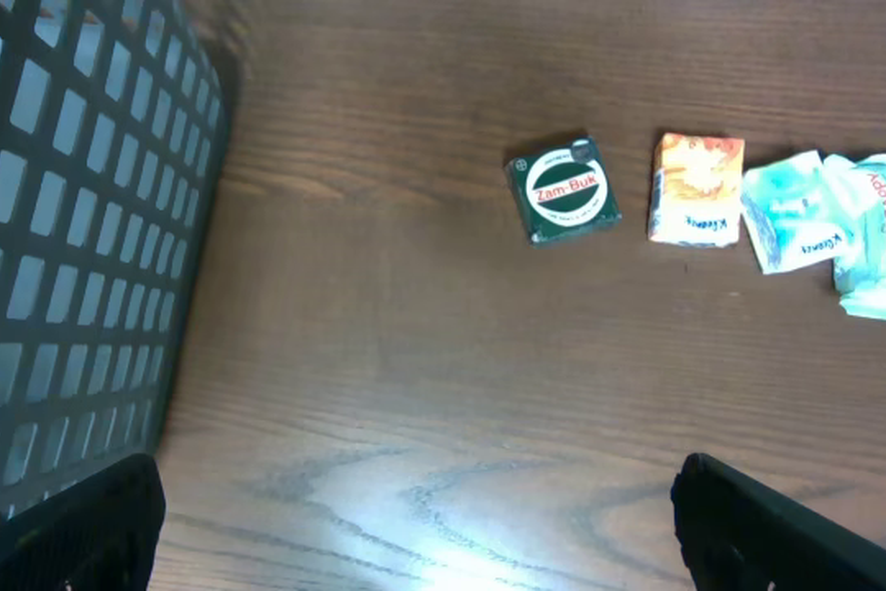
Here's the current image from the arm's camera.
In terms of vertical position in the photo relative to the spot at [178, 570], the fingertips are further up.
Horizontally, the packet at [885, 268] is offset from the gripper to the right.
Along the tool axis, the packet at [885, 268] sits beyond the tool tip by 0.244 m.
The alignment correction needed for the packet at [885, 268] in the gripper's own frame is 0.306 m to the right and 0.061 m down.
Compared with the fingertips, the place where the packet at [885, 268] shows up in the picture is higher.
